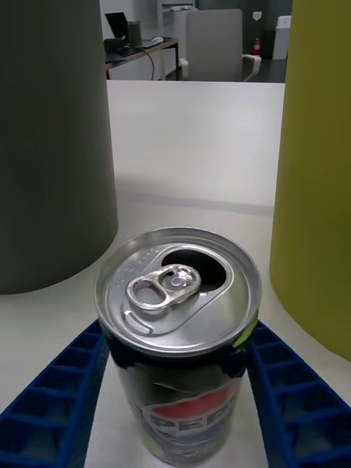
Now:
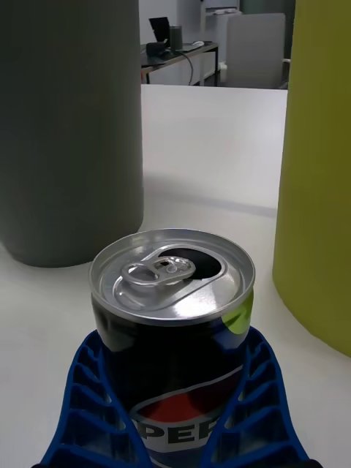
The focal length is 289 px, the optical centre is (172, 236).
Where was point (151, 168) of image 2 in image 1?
[120, 169]
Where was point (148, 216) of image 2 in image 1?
[121, 222]
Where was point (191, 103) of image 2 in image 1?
[157, 98]
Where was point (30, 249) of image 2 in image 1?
out of view
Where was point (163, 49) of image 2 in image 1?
[122, 45]
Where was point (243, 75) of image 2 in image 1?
[205, 71]
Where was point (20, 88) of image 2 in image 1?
out of view
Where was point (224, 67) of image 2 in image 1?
[186, 63]
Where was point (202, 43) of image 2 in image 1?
[161, 39]
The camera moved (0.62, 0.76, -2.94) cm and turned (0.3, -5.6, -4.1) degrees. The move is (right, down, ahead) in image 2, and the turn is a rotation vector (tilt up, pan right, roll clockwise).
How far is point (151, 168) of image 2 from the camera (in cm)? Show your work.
Same point in image 1: (120, 169)
Lens distortion: small
Corrected for the turn = (120, 169) rotated by (-0.3, 5.6, 4.1) degrees = (154, 169)
Shift in x = 154 - 151 = 3 px, too small to triangulate
Estimated depth: about 44.0 cm
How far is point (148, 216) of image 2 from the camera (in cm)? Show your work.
Same point in image 1: (121, 222)
Lens distortion: small
Corrected for the turn = (121, 222) rotated by (-0.3, 5.6, 4.1) degrees = (151, 221)
Shift in y = 221 - 216 = 5 px, too small to triangulate
Estimated depth: about 33.6 cm
